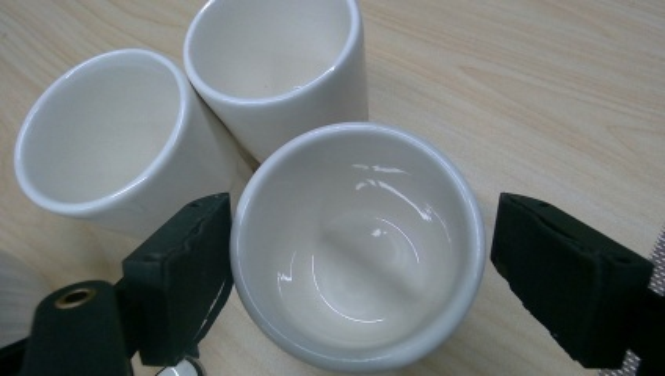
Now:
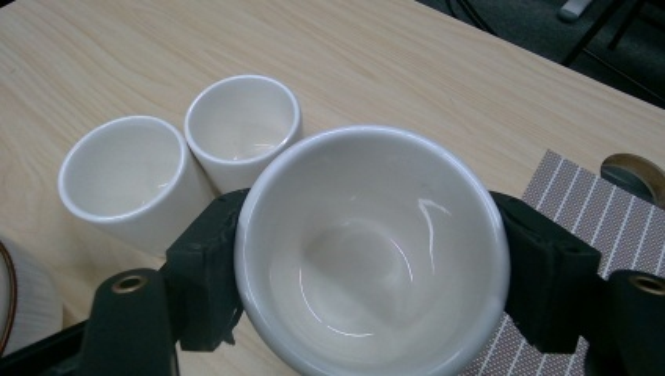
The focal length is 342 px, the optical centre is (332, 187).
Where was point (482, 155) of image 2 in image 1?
[632, 65]
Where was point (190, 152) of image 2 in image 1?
[194, 93]
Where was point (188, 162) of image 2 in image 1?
[193, 108]
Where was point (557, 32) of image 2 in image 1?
out of view
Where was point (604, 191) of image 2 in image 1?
out of view
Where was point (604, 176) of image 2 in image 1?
out of view
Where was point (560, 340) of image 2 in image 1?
on the gripper
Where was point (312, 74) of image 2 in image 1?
out of view
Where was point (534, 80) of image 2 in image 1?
out of view
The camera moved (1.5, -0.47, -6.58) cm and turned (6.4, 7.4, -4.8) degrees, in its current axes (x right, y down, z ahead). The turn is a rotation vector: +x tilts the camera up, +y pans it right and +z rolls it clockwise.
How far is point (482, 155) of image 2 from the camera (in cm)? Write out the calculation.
Same point in image 1: (632, 65)
Lens distortion: small
Corrected for the turn = (632, 65) rotated by (-6.4, -7.4, 4.8) degrees = (561, 136)
Parallax in x = 561 − 482 = 79 px
Pixels from centre = 561 − 332 = 229 px
Depth = (focal length × move right − pixels from centre × move ahead) / parallax = (342 × 1.5 − 229 × (-6.58)) / 79 = (513 − (-1506.82)) / 79 = 2019.82 / 79 = 25.6 cm
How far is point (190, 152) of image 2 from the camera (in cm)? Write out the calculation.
Same point in image 1: (194, 93)
Lens distortion: small
Corrected for the turn = (194, 93) rotated by (-6.4, -7.4, 4.8) degrees = (151, 115)
Parallax in x = 151 − 190 = -39 px
Pixels from centre = 151 − 332 = -181 px
Depth = (focal length × move right − pixels from centre × move ahead) / parallax = (342 × 1.5 − (-181) × (-6.58)) / (-39) = (513 − 1190.98) / (-39) = -677.98 / (-39) = 17.4 cm
